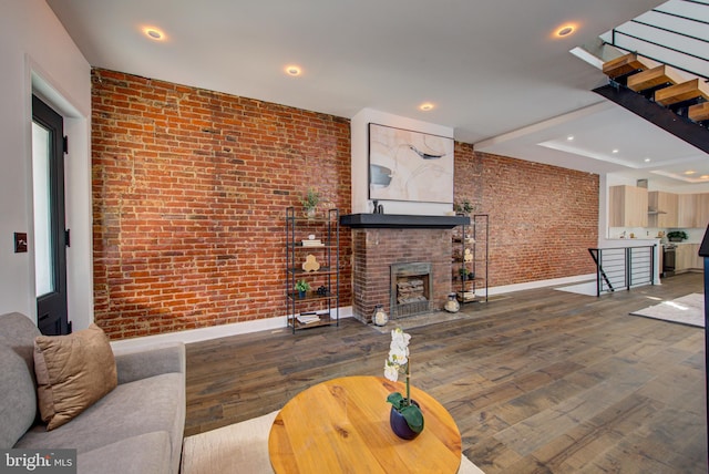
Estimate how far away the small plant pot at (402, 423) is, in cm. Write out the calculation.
Edges: (411, 400), (411, 440)
Real size ~ 16.7 cm
Size in the image = 440 - 400 = 40 px
Focal length ~ 290 px
Depth = focal length * real size / size in the image = 290 * 16.7 / 40 = 121.1 cm
